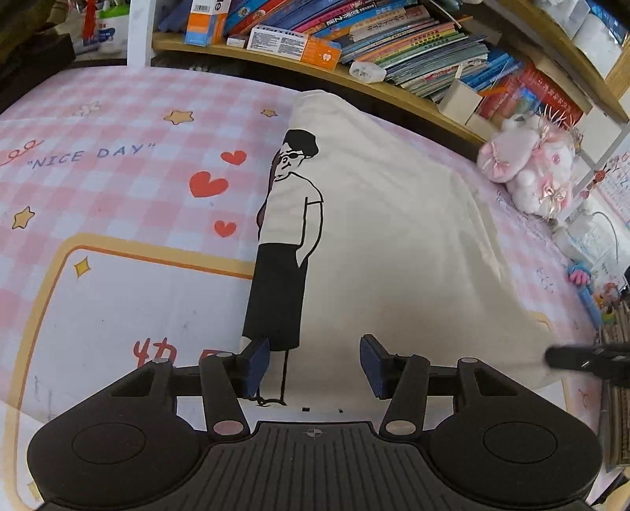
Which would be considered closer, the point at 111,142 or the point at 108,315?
the point at 108,315

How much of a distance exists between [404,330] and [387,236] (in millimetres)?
80

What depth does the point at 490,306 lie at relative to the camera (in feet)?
0.750

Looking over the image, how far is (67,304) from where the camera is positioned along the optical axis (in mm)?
140

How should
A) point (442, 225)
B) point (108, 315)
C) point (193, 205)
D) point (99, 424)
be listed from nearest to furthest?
point (99, 424) → point (108, 315) → point (193, 205) → point (442, 225)

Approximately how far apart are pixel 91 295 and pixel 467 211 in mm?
358

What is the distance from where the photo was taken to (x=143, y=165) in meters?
0.220

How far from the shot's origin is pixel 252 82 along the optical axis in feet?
1.205

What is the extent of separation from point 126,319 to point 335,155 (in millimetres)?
216

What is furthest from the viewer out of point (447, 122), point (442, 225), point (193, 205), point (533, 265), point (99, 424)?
point (447, 122)

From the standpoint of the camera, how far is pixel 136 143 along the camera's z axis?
0.764ft

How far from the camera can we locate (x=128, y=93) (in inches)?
10.97

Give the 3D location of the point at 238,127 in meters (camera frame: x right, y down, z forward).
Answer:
(-0.086, -0.160, 0.290)

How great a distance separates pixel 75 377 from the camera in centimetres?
12.1

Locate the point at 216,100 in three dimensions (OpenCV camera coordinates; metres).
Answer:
(-0.125, -0.217, 0.312)

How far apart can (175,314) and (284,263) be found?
0.254 feet

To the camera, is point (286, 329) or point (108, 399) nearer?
point (108, 399)

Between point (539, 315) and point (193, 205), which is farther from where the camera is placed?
point (539, 315)

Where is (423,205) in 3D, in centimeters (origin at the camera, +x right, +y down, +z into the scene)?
(10.7, -6.5, 27.2)

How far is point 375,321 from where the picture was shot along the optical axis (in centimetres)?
18.8

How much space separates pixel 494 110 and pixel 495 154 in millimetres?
125

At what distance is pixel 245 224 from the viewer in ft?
0.719

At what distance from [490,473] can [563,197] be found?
0.596 meters
